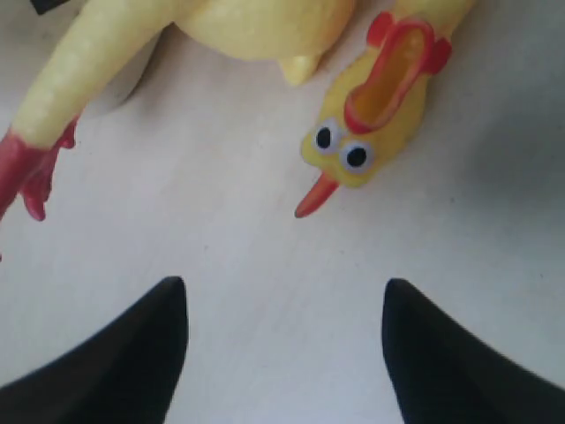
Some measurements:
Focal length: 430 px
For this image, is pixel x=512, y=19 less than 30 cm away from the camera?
Yes
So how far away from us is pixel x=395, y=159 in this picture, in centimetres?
17.8 cm
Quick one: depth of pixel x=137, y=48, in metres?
0.134 m
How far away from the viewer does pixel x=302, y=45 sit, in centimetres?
15.9 cm
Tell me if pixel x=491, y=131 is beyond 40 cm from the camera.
No
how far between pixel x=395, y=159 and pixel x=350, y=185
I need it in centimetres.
4.6 cm
